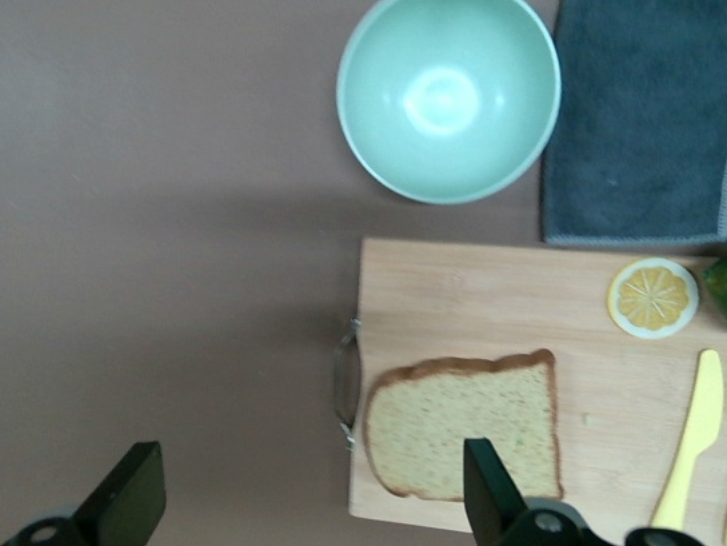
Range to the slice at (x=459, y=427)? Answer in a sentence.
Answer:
The estimated depth of the slice at (x=459, y=427) from the camera is 39.0 cm.
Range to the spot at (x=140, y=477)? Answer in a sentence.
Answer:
The estimated depth of the spot at (x=140, y=477) from the camera is 13.2 cm.
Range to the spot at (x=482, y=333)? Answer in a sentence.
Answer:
The estimated depth of the spot at (x=482, y=333) from the camera is 38.6 cm.
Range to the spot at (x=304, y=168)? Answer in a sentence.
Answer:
The estimated depth of the spot at (x=304, y=168) from the camera is 38.5 cm.
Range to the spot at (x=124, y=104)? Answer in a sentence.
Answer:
The estimated depth of the spot at (x=124, y=104) from the camera is 39.0 cm.
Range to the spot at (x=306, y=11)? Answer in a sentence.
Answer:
The estimated depth of the spot at (x=306, y=11) from the camera is 35.9 cm.
